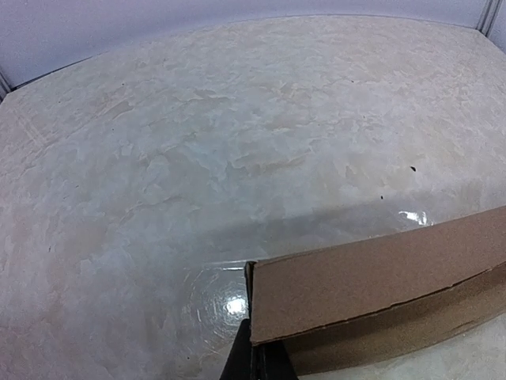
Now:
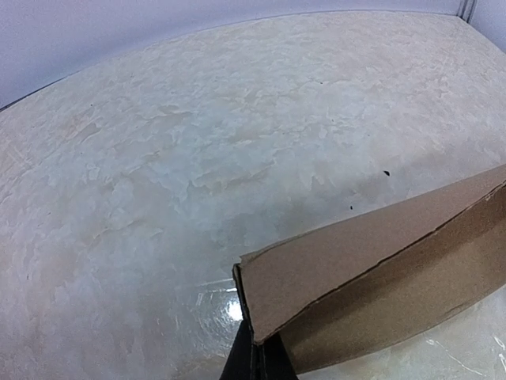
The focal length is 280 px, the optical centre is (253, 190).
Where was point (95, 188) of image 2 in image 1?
[128, 164]
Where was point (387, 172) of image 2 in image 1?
[413, 168]
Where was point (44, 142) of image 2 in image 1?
[72, 117]
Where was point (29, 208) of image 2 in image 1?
[54, 180]
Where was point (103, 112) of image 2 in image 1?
[136, 92]
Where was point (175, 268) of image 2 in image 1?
[213, 244]
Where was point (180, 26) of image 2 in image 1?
[212, 16]
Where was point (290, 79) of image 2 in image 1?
[323, 75]
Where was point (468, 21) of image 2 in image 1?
[487, 35]
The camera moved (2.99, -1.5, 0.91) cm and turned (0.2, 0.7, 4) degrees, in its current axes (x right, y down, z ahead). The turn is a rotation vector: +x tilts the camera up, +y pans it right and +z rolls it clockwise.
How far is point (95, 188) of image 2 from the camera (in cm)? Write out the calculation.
In image 1: (128, 164)
Lens distortion: too large to triangulate
Estimated depth ≈ 25.7 cm
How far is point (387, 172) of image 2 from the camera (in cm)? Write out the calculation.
In image 1: (413, 168)
Lens distortion: too large to triangulate
Estimated depth ≈ 23.7 cm
